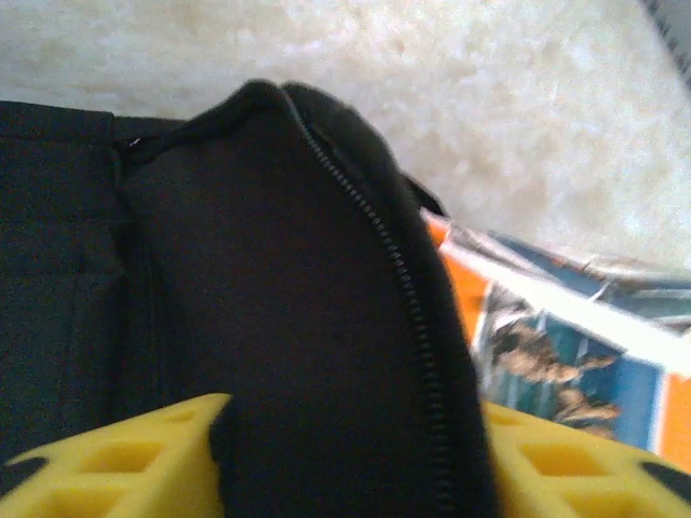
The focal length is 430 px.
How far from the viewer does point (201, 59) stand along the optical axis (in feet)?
1.107

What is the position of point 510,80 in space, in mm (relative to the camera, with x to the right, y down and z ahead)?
(176, -187, 432)

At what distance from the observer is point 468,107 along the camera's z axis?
0.407 metres

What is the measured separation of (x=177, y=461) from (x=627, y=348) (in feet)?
0.394

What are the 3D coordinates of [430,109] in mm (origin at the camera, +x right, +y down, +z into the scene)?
(85, -142, 393)

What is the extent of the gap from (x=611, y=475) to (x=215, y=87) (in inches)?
13.80

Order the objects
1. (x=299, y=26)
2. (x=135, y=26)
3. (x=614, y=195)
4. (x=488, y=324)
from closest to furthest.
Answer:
(x=488, y=324)
(x=135, y=26)
(x=299, y=26)
(x=614, y=195)

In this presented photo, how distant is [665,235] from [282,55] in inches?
17.07

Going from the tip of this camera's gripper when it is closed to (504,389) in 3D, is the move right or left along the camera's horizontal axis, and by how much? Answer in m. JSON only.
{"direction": "right", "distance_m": 0.048}

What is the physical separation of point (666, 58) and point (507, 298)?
0.594 meters

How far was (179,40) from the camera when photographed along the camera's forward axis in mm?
336

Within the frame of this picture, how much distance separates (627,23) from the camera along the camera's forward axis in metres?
0.513

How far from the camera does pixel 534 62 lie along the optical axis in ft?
1.475

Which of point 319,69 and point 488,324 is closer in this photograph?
point 488,324

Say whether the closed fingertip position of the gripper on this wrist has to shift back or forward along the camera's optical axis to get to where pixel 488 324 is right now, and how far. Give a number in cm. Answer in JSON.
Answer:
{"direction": "forward", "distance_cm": 3.0}

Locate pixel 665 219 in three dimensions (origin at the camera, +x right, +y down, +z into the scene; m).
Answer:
(0.354, -0.047, 0.455)

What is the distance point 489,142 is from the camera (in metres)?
0.405

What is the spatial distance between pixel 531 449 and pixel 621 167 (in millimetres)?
487

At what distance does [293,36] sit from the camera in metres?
0.368

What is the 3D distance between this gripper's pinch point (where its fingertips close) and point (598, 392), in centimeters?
7.9

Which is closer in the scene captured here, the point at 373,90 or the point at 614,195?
the point at 373,90

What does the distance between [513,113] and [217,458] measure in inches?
17.20

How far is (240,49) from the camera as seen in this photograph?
13.77 inches

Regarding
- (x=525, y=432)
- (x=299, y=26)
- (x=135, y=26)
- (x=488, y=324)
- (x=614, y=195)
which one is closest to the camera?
(x=525, y=432)

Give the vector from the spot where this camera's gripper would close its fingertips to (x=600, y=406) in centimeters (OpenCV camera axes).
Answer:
(7.4, 0.7, 2.6)

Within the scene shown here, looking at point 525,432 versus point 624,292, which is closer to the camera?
point 525,432

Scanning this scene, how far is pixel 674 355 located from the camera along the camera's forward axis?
0.116 m
